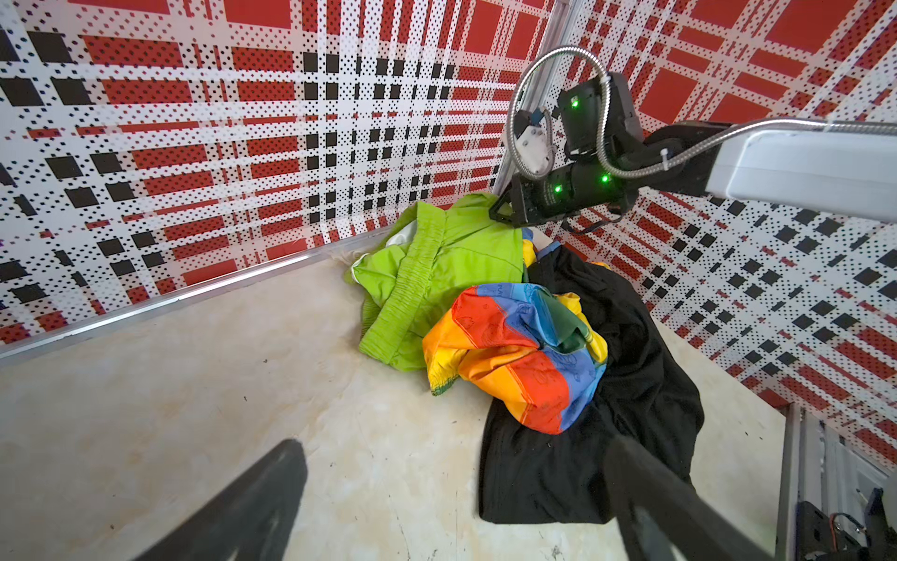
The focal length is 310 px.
| the black garment depth | 38.3 cm |
| estimated depth of the cloth at x=515, y=340 | 38.2 cm |
| the cloth at x=515, y=340 span across | 13.6 cm |
| est. length of the cloth at x=515, y=340 | 20.8 cm |
| 3D distance between the black garment at x=540, y=472 and the cloth at x=515, y=340 | 15.4 cm |
